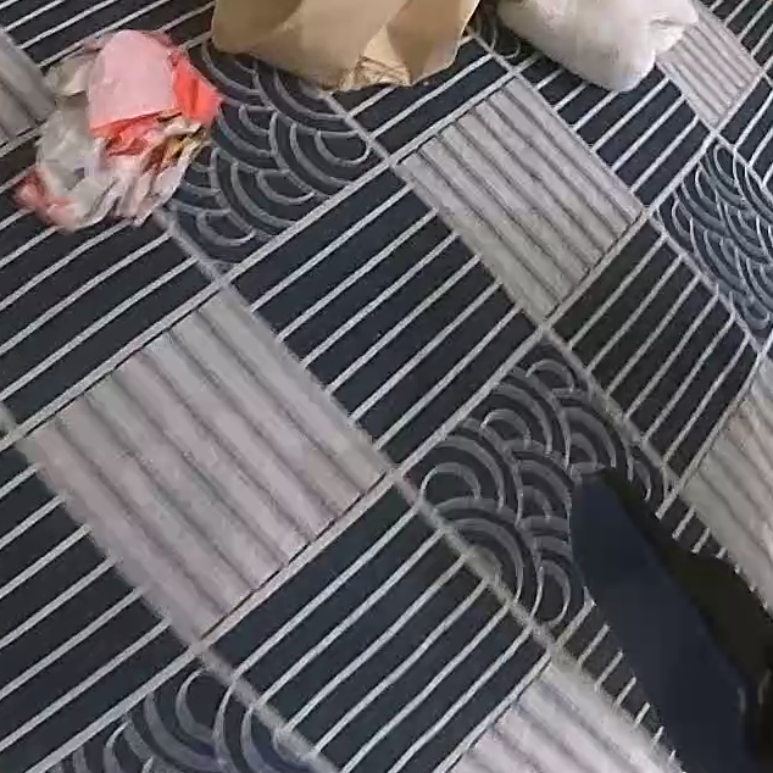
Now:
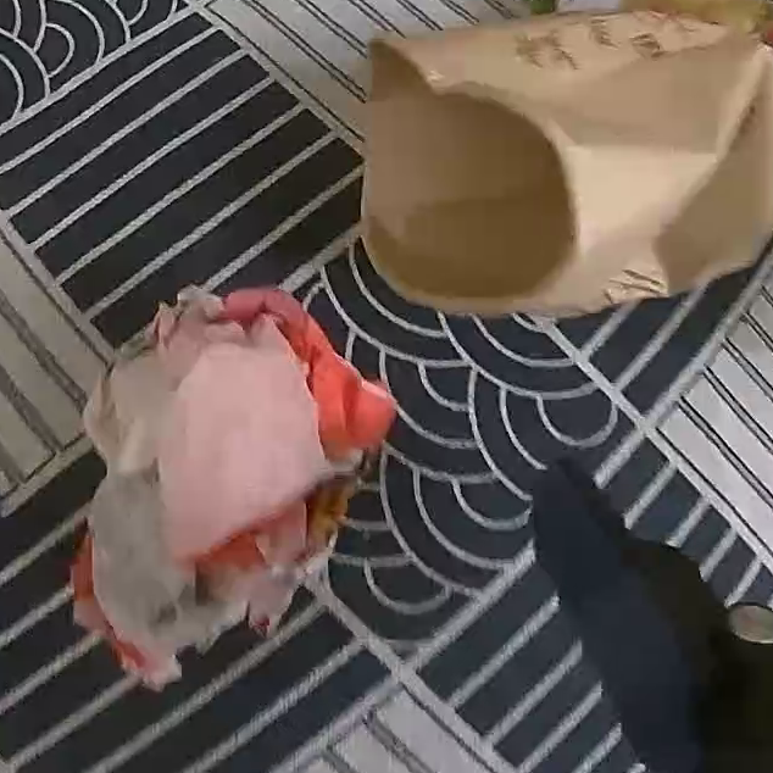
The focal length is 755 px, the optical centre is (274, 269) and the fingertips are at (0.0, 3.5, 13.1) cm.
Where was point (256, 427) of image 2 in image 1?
[139, 77]
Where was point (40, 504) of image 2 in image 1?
out of view
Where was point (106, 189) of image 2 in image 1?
[56, 1]
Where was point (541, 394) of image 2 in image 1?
[319, 132]
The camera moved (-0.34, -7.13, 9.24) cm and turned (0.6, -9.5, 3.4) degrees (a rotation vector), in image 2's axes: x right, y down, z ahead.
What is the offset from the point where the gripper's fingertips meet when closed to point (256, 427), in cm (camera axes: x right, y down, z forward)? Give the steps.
Match in image 1: (139, 77)
Lens distortion: small
With the camera's turn undone = (139, 77) rotated by (-0.6, 9.5, -3.4) degrees = (255, 93)
Shift in y = 93 - 427 = -334 px
Pixels from centre = 93 - 269 = -176 px
Depth = (focal length · move down - pixels from centre · move ahead) / shift = (755 · (-7.13) - (-176) · 9.24) / (-334) = (-5383.15 - (-1626.24)) / (-334) = -3756.91 / (-334) = 11.2 cm
Right of the camera = (x - centre x) · depth / focal length = (256 - 274) · 11.2 / 755 = -0.3 cm
Down from the camera = (y - centre y) · depth / focal length = (427 - 269) · 11.2 / 755 = 2.3 cm
From the fingertips = (right, down, depth) - fingertips = (-0.3, 2.3, 11.2) - (0.0, 3.5, 13.1) = (-0.3, -1.2, -1.9) cm
Between the fingers? maybe
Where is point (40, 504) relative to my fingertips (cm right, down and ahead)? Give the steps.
Match in image 1: out of view, so can't triangulate
Depth ≈ 13.8 cm
Right of the camera ≈ -4.6 cm
Down from the camera ≈ 4.6 cm
From the fingertips = (right, down, depth) - fingertips = (-4.6, 4.6, 13.8) - (0.0, 3.5, 13.1) = (-4.6, 1.1, 0.7) cm
Between the fingers? maybe
